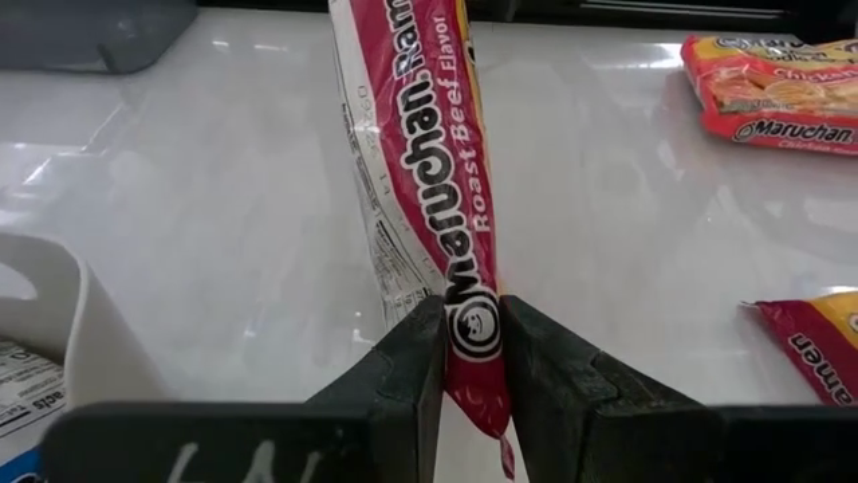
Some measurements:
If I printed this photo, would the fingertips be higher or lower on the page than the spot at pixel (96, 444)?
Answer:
The fingertips are higher in the photo.
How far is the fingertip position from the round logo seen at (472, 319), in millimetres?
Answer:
I estimate 14 millimetres.
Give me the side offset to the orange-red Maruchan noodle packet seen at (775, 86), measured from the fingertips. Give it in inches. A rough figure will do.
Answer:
Something like 8 inches right.
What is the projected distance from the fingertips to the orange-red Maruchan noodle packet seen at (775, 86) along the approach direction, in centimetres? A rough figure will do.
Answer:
That'd be 19 centimetres.
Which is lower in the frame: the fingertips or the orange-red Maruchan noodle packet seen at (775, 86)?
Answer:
In the frame, the fingertips appear lower than the orange-red Maruchan noodle packet seen at (775, 86).
